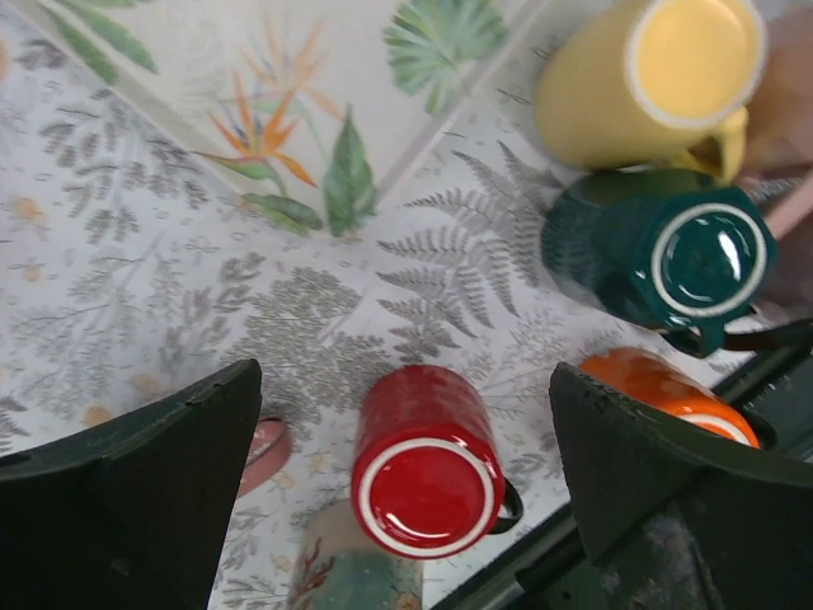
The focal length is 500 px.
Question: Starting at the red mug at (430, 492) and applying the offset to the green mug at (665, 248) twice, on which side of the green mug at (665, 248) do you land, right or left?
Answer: right

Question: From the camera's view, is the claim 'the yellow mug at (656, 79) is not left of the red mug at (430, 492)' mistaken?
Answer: no

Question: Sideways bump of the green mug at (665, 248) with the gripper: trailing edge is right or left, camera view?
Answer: left

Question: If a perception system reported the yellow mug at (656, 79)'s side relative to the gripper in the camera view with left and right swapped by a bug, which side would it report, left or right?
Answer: left

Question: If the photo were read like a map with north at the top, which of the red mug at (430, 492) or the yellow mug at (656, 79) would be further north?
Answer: the yellow mug

